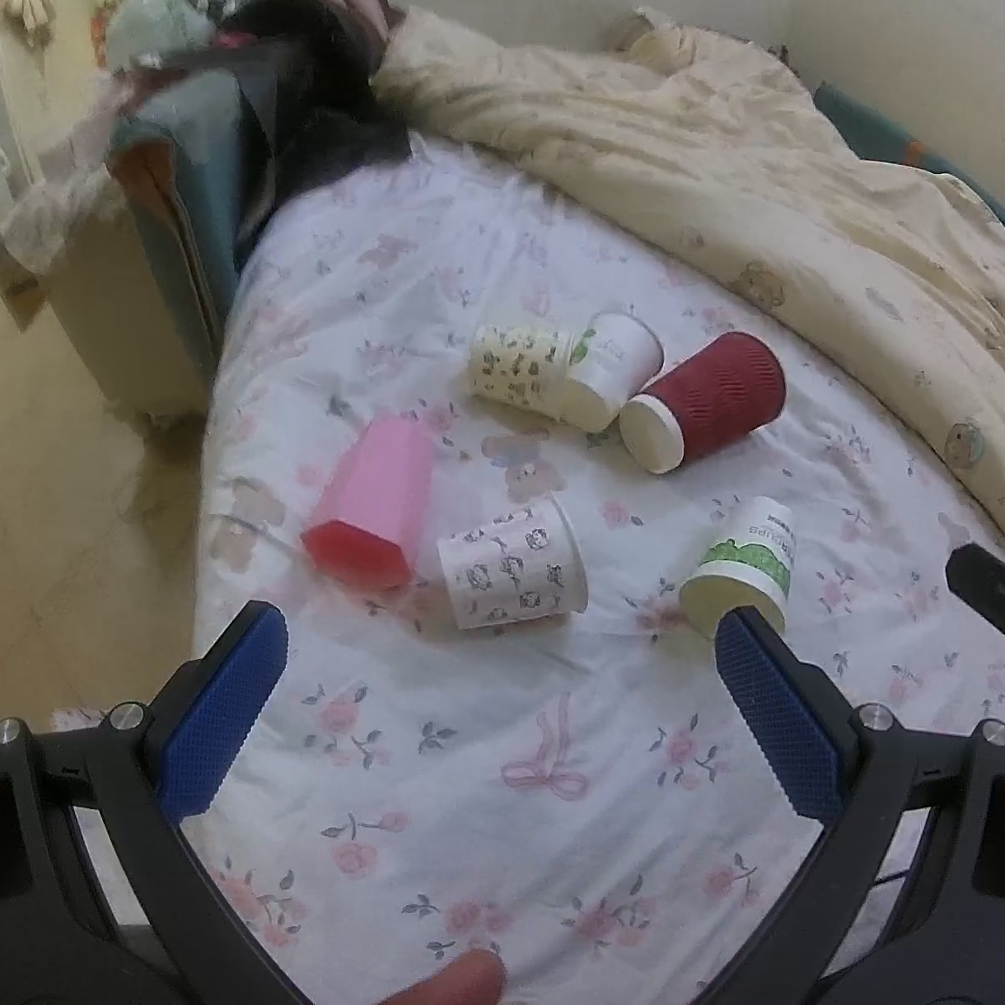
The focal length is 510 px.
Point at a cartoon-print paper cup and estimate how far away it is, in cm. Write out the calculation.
Location: (510, 577)
Edge pixels: (445, 588), (577, 549)
Span in pixels = sqrt((577 - 445)**2 + (588 - 549)**2) = 138 px
Real span ~ 7.1 cm
Depth = focal length * real span / span in pixels = 510 * 7.1 / 138 = 26.2 cm
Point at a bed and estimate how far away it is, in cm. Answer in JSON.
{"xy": [497, 800], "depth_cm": 22.5}
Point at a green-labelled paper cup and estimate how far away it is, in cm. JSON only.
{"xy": [742, 569], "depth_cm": 26.0}
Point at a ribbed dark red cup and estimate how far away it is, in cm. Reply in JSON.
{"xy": [708, 413], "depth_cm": 33.8}
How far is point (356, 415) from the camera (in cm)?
35.9
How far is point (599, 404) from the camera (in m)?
0.35
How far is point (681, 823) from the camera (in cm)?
22.3
